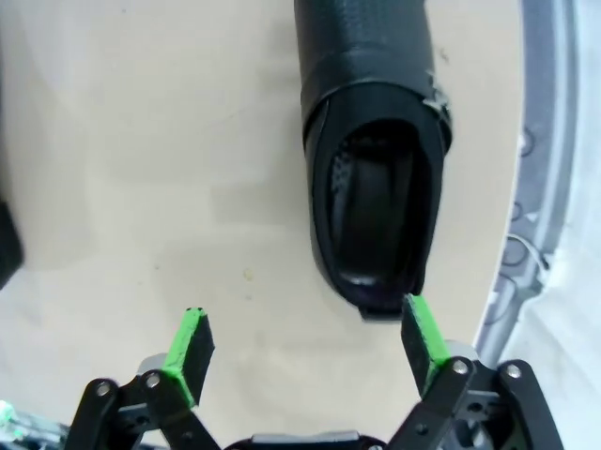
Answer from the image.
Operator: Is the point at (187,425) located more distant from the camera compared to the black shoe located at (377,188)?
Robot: No.
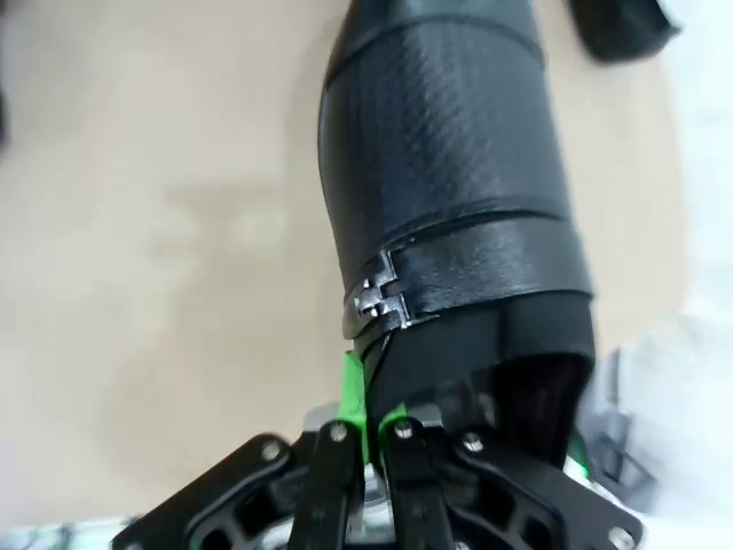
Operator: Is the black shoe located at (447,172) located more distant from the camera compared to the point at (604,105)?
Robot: No.
